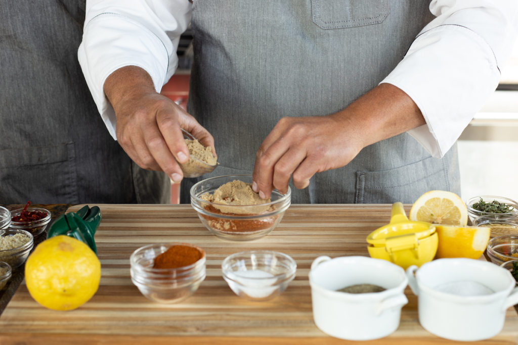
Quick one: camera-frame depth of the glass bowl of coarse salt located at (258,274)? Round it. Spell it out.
Twenty-nine inches
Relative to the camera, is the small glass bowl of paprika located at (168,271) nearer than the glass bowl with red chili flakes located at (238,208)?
Yes
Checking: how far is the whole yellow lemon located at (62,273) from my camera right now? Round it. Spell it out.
Twenty-seven inches
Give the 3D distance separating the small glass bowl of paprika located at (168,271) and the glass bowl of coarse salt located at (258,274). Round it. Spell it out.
Four inches
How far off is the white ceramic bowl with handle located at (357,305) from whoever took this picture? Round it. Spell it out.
Twenty-six inches
